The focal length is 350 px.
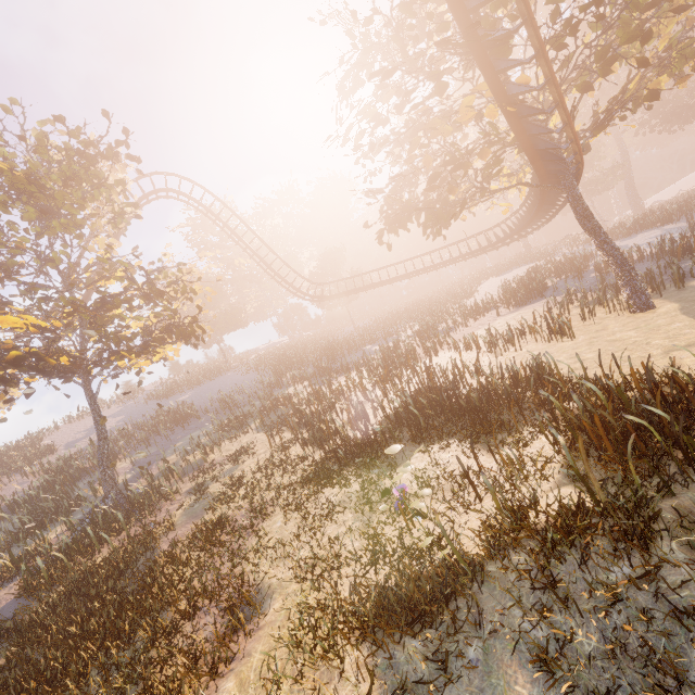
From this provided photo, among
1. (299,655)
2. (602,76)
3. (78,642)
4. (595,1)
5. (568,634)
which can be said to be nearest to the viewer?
(568,634)

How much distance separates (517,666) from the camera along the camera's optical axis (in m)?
4.20

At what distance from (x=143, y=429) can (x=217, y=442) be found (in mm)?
10949

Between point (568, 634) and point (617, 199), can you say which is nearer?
point (568, 634)

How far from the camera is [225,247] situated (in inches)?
1993

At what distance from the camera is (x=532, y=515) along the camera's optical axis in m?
5.85

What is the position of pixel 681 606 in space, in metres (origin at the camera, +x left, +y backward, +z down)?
(-3.55, -3.70, 2.76)

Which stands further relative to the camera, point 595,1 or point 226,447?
point 226,447

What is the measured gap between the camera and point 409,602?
5.26 metres

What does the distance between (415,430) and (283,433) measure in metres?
7.99

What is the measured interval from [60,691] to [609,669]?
343 inches

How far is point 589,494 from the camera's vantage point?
5766mm

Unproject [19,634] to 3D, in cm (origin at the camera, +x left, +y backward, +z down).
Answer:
(861, -911, 753)

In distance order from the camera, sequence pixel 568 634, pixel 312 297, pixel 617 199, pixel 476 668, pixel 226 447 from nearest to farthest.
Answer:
pixel 568 634
pixel 476 668
pixel 226 447
pixel 312 297
pixel 617 199

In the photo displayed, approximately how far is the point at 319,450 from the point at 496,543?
8.49 meters

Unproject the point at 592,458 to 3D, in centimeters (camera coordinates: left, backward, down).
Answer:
(-511, -725, 232)

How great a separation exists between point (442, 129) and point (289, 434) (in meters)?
14.1

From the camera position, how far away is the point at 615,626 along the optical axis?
398 cm

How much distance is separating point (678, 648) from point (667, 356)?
29.5ft

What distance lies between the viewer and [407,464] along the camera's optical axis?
714cm

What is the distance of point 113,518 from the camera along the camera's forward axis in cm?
1412

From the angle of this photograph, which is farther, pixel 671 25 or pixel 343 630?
pixel 671 25

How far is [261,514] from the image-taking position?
1038 centimetres
